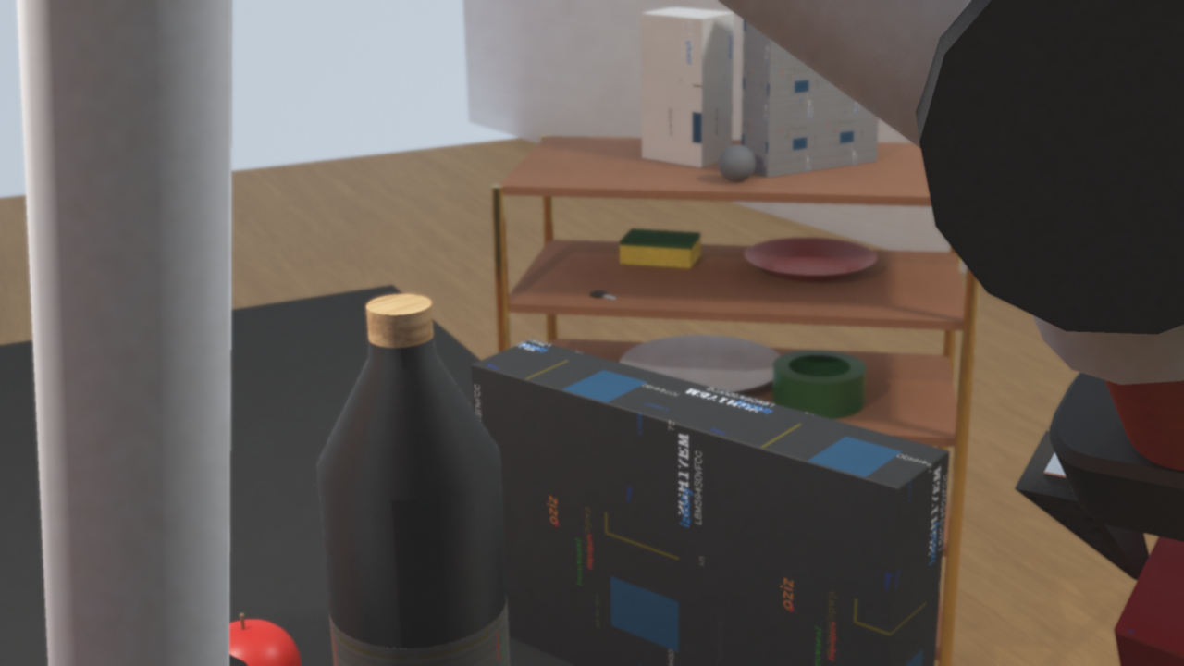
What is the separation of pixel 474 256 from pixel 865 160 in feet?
7.60

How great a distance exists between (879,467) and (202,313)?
0.39 metres

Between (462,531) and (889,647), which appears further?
(889,647)

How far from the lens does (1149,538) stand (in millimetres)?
2396

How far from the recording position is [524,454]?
0.93 m

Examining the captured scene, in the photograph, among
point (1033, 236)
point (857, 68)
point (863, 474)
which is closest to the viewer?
point (1033, 236)

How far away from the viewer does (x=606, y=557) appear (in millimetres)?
905

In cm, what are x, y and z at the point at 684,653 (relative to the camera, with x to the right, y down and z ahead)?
(5.6, 19.4, 88.5)

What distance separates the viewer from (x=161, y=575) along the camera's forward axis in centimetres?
55.2

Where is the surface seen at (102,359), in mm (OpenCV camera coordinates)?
(-173, 9, 516)

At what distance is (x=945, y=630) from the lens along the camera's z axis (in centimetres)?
178.2

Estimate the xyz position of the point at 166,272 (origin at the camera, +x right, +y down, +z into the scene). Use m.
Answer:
(-0.149, -0.021, 0.511)

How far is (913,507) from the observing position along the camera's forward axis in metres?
0.77

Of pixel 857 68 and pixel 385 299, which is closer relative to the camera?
pixel 857 68

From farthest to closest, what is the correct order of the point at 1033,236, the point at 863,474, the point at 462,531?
1. the point at 863,474
2. the point at 462,531
3. the point at 1033,236

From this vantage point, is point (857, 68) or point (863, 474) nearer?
point (857, 68)

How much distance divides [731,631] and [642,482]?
0.332 feet

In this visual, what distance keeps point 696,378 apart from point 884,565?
3.661ft

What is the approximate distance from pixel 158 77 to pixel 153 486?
152mm

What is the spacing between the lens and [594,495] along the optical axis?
0.90m

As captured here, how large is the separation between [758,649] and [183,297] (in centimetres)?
45.2

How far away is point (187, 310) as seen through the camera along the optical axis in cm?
52.2

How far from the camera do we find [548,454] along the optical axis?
913 millimetres
